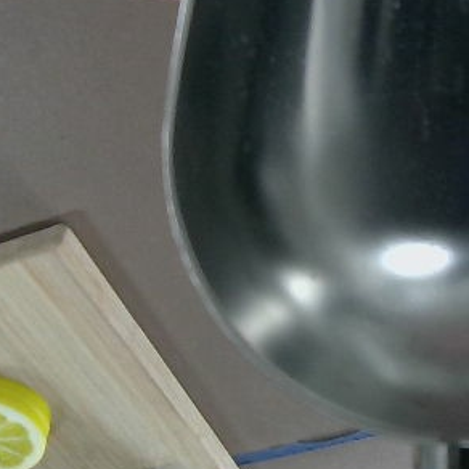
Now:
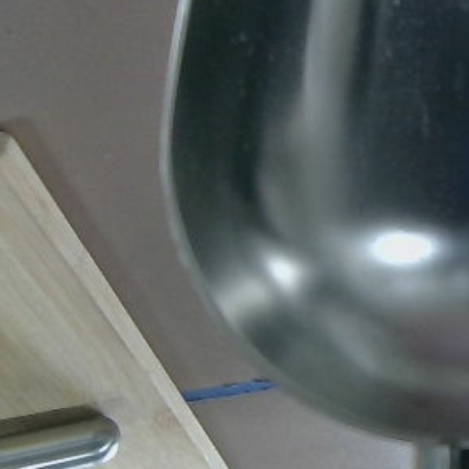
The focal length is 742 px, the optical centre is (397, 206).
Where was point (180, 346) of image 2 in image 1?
[228, 410]
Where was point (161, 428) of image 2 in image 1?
out of view
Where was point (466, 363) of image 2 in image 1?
moved
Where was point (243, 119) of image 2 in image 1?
moved
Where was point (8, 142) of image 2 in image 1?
[66, 231]
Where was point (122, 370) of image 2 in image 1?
[175, 435]
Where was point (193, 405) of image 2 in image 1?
[244, 468]
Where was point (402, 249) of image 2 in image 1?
moved
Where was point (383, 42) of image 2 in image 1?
moved
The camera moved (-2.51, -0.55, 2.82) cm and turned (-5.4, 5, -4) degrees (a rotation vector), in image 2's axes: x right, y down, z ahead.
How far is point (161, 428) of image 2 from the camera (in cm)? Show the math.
Match in image 1: out of view, so can't triangulate
Depth by eye ≈ 40.8 cm
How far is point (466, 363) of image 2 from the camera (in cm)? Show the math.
Match in image 1: it moved, so can't triangulate
Depth by eye ≈ 13.1 cm
